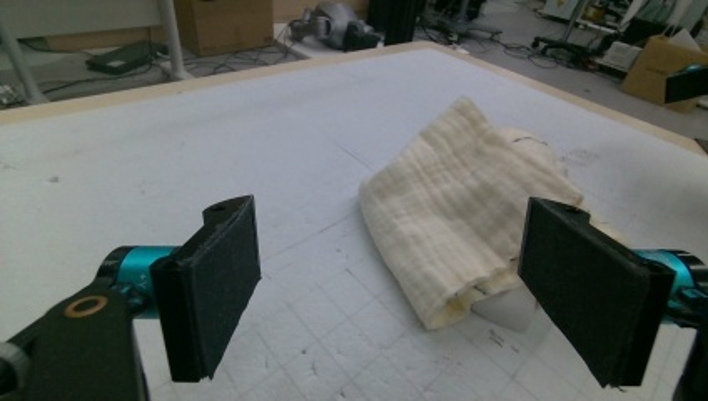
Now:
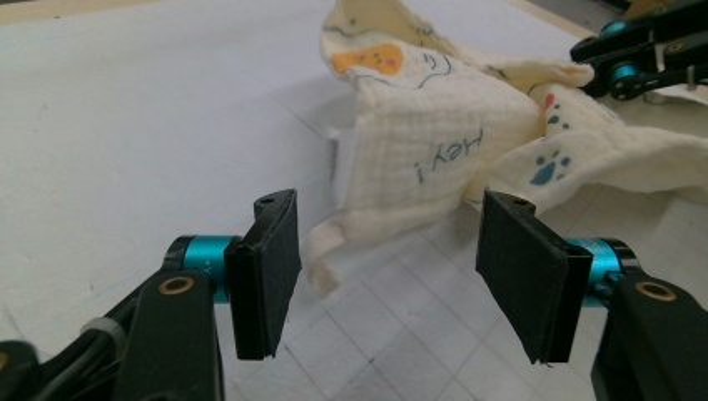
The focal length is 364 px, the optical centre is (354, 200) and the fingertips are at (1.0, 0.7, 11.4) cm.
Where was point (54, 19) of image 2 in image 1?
[176, 94]
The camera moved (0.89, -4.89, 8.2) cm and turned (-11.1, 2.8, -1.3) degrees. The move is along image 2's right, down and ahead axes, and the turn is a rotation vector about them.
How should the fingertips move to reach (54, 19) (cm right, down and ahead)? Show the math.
Match in image 1: (176, 94)
Lens distortion: small
Without the rotation = (176, 94) rotated by (11.1, -2.8, 1.3) degrees = (141, 3)
Disparity in x = 141 − 54 = 87 px
Pixels from centre = 141 − 354 = -213 px
Depth = (focal length × move right − pixels from centre × move ahead) / disparity = (364 × 0.89 − (-213) × 8.2) / 87 = (323.96 − (-1746.6)) / 87 = 2070.56 / 87 = 23.8 cm
Right of the camera ≈ -19.8 cm
Down from the camera ≈ -12.0 cm
From the fingertips = (right, down, depth) − fingertips = (-19.8, -12.0, 23.8) − (1.0, 0.7, 11.4) = (-20.8, -12.7, 12.4) cm
Is that point where the fingertips would close? no
